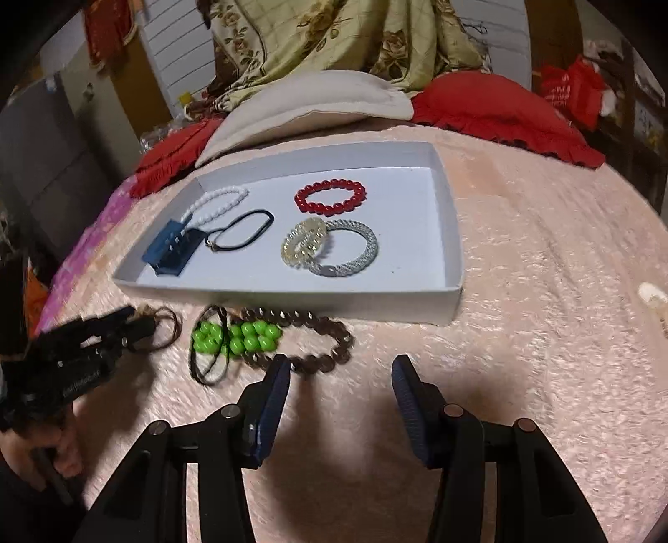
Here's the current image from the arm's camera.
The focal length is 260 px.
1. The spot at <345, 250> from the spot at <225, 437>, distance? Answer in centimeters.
Approximately 15.6 cm
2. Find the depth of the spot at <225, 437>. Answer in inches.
Approximately 2.5 in
